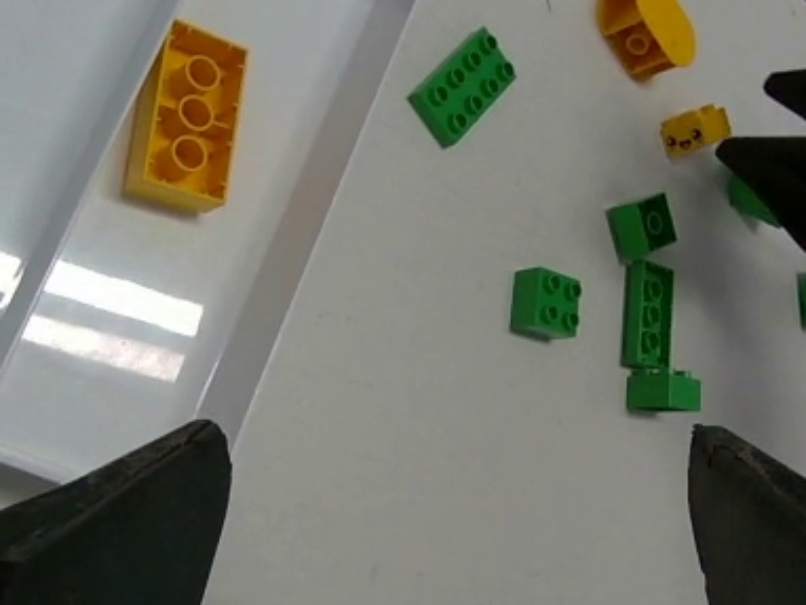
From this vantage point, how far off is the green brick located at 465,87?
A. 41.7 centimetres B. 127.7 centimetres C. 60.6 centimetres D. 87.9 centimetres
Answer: A
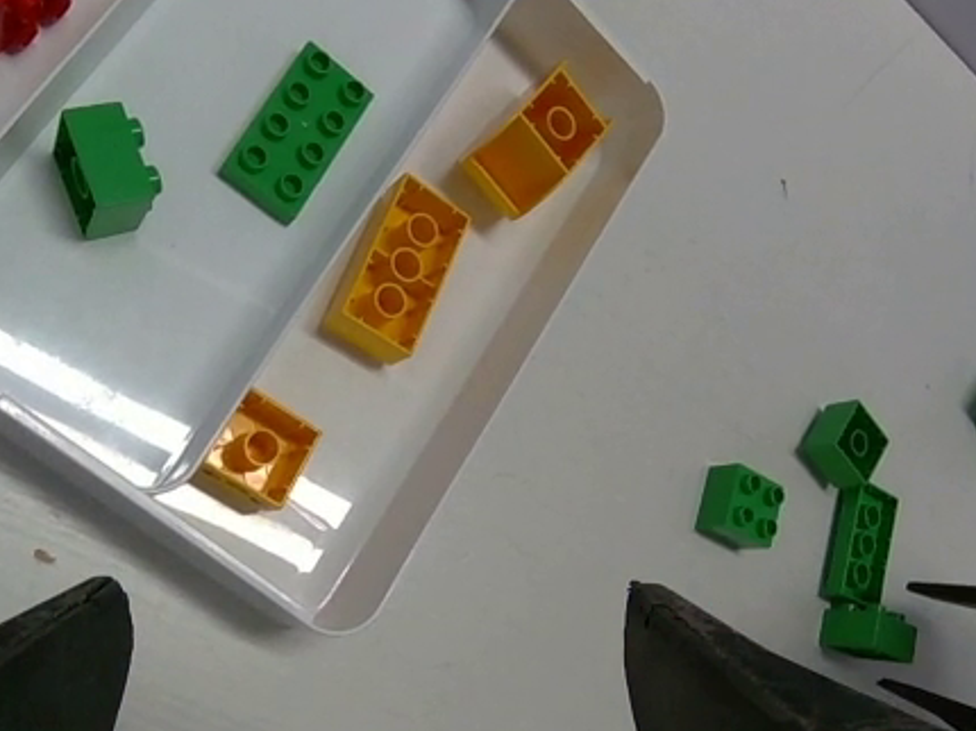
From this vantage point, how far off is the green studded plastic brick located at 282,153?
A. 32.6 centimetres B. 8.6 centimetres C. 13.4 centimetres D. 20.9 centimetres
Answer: A
